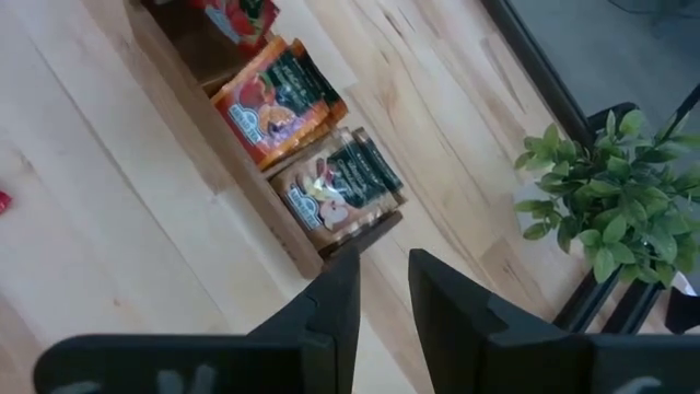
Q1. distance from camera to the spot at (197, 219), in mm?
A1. 269 mm

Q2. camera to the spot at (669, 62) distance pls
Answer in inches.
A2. 89.5 in

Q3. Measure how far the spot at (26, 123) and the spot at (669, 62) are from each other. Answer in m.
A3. 3.157 m

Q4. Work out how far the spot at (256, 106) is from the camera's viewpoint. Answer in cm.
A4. 25.4 cm

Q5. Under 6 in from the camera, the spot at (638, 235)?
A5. nope

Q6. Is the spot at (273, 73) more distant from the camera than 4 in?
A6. yep

